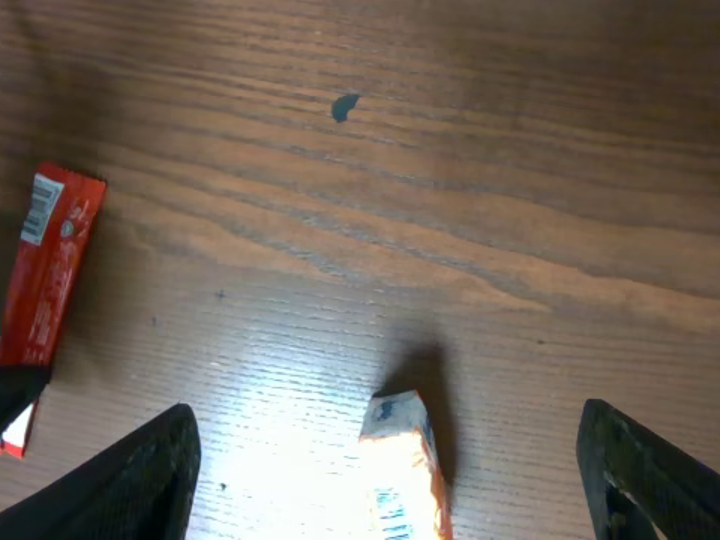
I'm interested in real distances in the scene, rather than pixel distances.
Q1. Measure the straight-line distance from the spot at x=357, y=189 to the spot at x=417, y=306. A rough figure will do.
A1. Around 6 centimeters.

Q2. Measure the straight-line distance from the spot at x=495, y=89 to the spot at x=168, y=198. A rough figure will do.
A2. Around 17 centimeters.

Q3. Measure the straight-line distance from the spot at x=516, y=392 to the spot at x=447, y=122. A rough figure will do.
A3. Around 14 centimeters.

